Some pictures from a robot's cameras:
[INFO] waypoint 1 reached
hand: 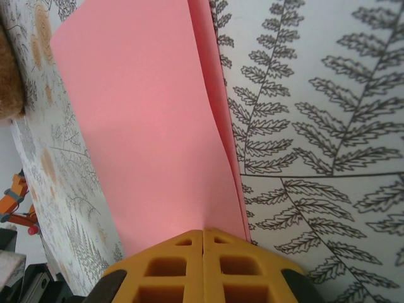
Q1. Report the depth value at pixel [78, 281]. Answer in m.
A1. 0.367 m

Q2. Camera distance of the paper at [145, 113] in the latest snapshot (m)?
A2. 0.104 m

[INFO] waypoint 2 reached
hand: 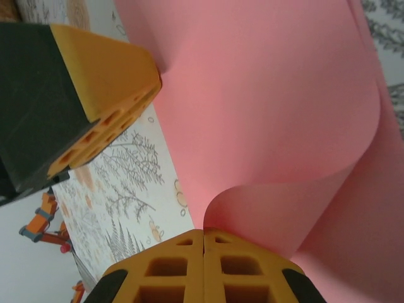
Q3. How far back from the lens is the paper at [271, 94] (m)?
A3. 0.075 m

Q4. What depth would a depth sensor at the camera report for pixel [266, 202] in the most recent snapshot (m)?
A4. 0.075 m

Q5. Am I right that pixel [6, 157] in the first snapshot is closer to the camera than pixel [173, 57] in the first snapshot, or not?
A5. nope

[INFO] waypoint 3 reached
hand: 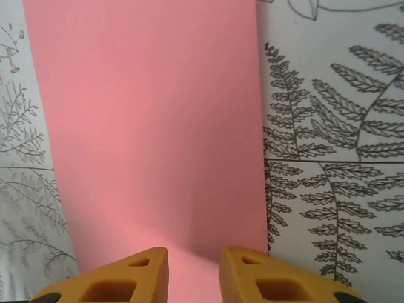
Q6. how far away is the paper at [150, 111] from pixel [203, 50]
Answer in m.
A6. 0.027 m

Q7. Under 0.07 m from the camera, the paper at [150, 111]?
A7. nope

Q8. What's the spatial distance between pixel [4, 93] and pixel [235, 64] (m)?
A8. 0.126 m

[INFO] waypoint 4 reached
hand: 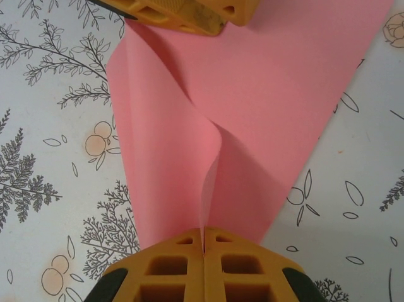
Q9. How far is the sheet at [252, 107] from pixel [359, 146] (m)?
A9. 0.043 m

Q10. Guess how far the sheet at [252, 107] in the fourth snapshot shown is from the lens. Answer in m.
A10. 0.099 m

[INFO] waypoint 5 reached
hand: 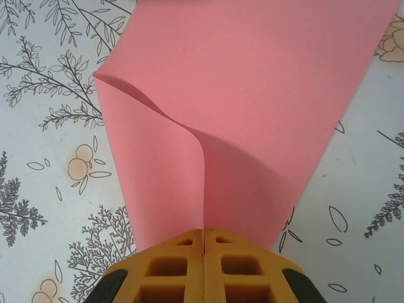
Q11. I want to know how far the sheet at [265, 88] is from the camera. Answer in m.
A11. 0.096 m

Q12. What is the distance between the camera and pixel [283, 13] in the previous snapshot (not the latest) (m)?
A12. 0.102 m

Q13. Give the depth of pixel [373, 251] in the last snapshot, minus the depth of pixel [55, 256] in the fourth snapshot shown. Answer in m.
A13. -0.020 m

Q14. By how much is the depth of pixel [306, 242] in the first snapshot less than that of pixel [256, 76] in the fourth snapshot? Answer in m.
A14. 0.038 m

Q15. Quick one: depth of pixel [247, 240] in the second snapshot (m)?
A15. 0.080 m

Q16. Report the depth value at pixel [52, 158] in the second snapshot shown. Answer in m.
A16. 0.084 m

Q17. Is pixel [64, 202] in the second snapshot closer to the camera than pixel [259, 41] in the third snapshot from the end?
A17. nope

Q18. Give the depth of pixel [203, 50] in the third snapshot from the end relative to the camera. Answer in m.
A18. 0.079 m

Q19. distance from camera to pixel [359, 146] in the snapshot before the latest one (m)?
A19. 0.093 m

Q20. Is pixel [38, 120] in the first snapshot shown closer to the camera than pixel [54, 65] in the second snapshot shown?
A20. nope

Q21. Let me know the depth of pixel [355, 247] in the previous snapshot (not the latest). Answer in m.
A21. 0.088 m

